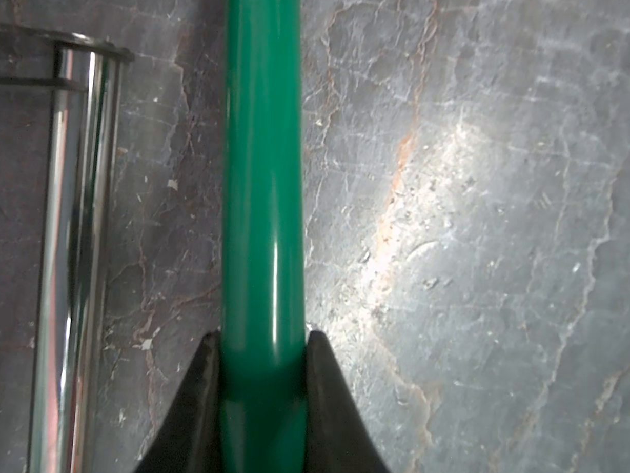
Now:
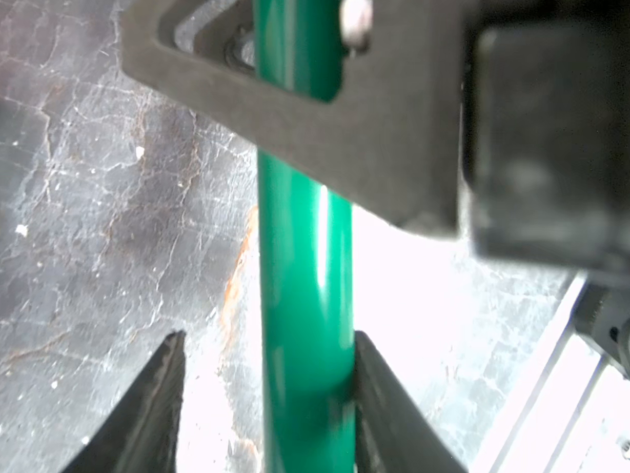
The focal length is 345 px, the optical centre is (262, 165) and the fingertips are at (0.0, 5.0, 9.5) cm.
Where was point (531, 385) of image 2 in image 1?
out of view
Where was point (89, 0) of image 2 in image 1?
out of view
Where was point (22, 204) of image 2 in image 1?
[169, 159]
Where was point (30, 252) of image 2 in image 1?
[183, 204]
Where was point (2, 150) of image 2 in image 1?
[145, 108]
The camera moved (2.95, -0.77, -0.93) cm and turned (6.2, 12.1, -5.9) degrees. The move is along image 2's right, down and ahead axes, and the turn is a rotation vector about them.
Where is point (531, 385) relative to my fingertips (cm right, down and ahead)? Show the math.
Same point in image 1: out of view, so can't triangulate
Depth by eye ≈ 18.1 cm
Right of the camera ≈ 14.2 cm
Down from the camera ≈ 10.9 cm
From the fingertips = (right, down, depth) − fingertips = (14.2, 10.9, 18.1) − (0.0, 5.0, 9.5) = (14.2, 5.9, 8.6) cm
If I closed now, would that point be between the fingertips? no
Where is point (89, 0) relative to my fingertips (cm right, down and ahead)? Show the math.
Same point in image 1: out of view, so can't triangulate
Depth by eye ≈ 14.2 cm
Right of the camera ≈ -7.1 cm
Down from the camera ≈ -6.3 cm
From the fingertips = (right, down, depth) − fingertips = (-7.1, -6.3, 14.2) − (0.0, 5.0, 9.5) = (-7.1, -11.3, 4.7) cm
If I closed now, would that point be between the fingertips? no
